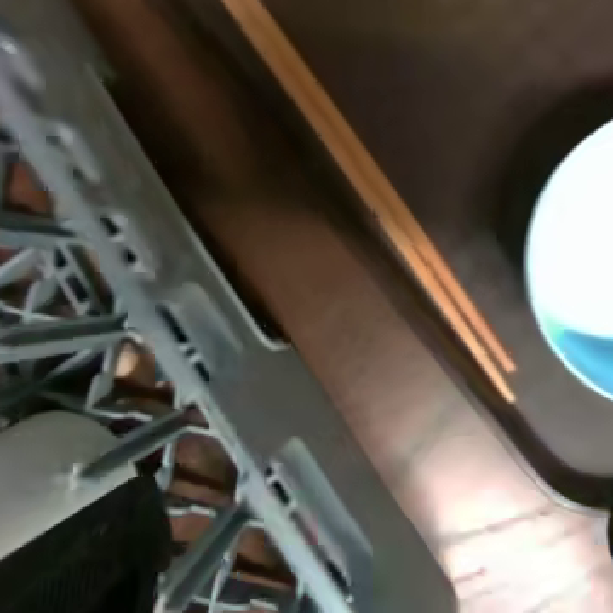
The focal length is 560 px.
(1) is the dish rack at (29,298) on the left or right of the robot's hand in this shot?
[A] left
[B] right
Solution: A
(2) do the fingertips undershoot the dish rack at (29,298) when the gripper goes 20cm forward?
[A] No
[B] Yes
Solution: A
